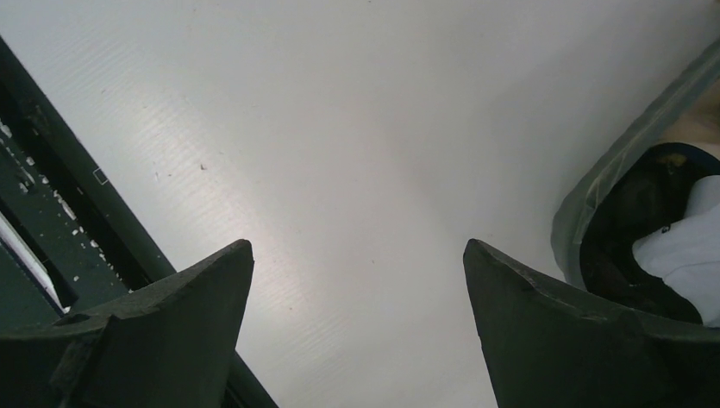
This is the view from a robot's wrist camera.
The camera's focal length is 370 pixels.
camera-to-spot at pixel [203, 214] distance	29.7 cm
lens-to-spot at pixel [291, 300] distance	30.4 cm
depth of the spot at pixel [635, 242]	24.0 cm
